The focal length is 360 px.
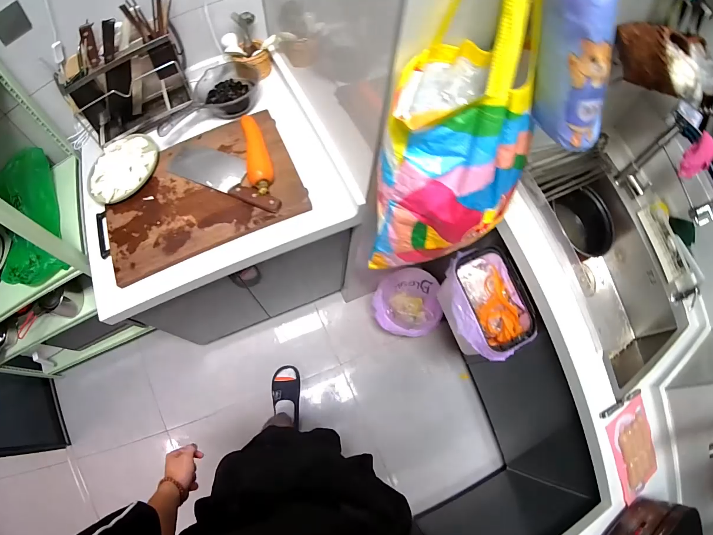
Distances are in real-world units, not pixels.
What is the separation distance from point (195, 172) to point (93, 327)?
798 millimetres

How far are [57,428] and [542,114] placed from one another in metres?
2.05

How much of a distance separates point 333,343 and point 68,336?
1.18 metres

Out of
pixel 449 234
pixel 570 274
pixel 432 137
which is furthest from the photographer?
pixel 570 274

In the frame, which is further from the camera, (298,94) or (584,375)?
(298,94)

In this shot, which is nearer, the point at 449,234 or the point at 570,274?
the point at 449,234

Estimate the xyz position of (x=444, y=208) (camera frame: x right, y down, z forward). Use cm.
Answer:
(12.7, -8.5, 50.6)

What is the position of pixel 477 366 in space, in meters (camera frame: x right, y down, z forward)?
(0.489, 0.384, 1.352)

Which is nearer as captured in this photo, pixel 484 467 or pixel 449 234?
pixel 449 234

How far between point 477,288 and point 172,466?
32.35 inches

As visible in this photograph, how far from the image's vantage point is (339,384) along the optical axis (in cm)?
145.4

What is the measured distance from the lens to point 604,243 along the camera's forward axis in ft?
3.04

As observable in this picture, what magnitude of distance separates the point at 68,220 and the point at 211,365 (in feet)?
2.93

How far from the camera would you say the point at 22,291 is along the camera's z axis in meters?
0.67

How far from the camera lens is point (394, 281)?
1.38 metres

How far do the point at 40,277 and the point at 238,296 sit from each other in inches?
28.82

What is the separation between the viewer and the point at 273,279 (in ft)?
4.84

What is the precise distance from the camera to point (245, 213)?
2.301ft

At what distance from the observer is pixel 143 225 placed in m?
0.68

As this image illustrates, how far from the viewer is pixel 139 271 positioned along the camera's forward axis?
0.65m

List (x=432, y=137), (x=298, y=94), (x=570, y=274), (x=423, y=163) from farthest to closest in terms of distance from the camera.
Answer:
(x=298, y=94)
(x=570, y=274)
(x=423, y=163)
(x=432, y=137)

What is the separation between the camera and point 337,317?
4.961ft

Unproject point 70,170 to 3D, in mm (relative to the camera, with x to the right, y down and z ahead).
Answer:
(-801, -298, 772)
